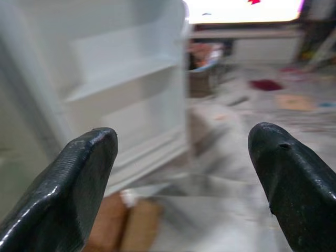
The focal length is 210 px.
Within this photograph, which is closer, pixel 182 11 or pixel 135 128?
pixel 182 11

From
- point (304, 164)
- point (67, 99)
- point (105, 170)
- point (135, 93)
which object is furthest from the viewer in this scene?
point (135, 93)

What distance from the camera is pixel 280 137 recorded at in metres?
0.079

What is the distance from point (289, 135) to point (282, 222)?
0.031 metres

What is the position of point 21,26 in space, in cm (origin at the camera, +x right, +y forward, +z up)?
(-26.1, 37.3, 17.4)

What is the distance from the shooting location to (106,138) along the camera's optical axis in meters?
0.086

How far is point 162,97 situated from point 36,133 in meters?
0.383

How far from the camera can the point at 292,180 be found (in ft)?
0.228

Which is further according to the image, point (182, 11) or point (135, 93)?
point (135, 93)

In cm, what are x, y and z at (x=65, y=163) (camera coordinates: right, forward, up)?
(-3.1, 6.4, -1.1)

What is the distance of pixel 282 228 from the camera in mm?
76

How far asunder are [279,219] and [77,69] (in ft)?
1.785

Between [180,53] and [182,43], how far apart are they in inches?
1.15

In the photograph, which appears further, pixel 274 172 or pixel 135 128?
pixel 135 128

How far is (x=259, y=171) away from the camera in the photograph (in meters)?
0.092

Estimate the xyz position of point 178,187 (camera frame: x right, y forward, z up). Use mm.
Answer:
(39, 1021, -293)

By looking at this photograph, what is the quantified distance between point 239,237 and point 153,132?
53.6cm

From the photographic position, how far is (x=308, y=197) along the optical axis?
0.208ft

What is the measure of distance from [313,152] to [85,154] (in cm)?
7.4

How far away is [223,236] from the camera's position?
844 millimetres

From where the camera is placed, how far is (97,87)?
0.539m

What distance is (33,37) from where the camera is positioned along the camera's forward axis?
1.337ft

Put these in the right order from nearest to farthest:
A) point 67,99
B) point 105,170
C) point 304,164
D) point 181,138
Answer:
point 304,164, point 105,170, point 67,99, point 181,138
